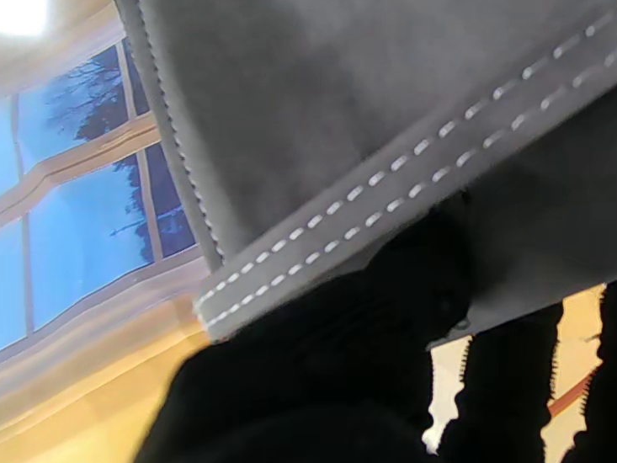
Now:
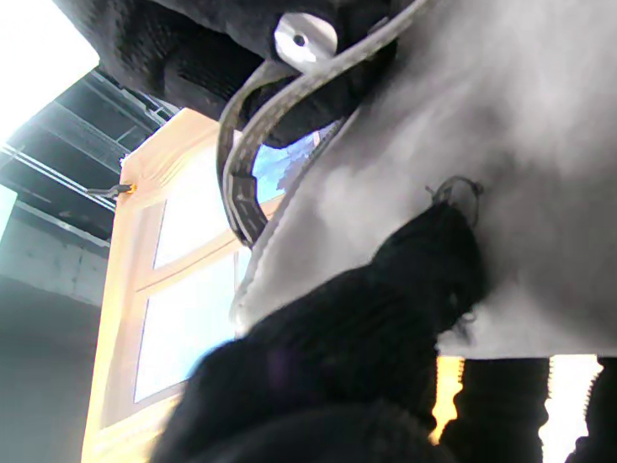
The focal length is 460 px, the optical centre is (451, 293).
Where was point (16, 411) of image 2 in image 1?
out of view
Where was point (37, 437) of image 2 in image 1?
out of view
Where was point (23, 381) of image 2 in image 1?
out of view
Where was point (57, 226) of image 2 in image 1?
out of view
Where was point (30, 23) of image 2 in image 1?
out of view
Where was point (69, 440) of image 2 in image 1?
out of view
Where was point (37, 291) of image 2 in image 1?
out of view
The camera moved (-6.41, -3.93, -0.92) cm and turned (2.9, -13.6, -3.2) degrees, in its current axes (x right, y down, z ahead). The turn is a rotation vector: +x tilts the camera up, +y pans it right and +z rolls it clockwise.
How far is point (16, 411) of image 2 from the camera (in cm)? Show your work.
In image 1: out of view, so can't triangulate
Estimated depth: about 201.0 cm
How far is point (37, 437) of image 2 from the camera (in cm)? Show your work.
In image 1: out of view, so can't triangulate
Estimated depth: about 202.9 cm
